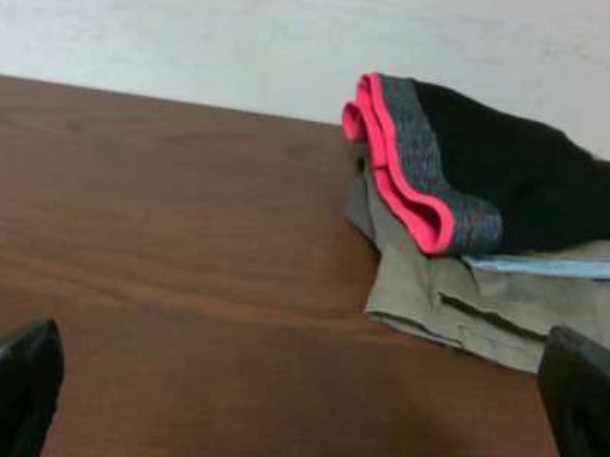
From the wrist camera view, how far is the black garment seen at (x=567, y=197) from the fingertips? ~35.5 centimeters
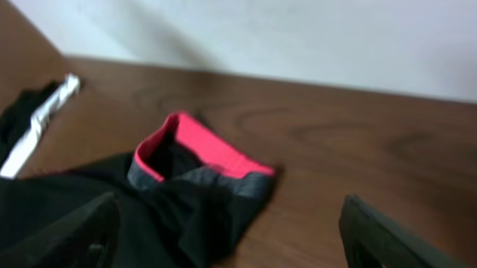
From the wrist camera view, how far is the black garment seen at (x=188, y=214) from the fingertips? ~28.7 centimeters
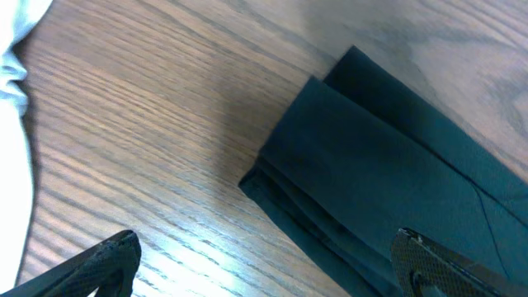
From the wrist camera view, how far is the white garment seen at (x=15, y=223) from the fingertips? ~17.7 centimeters
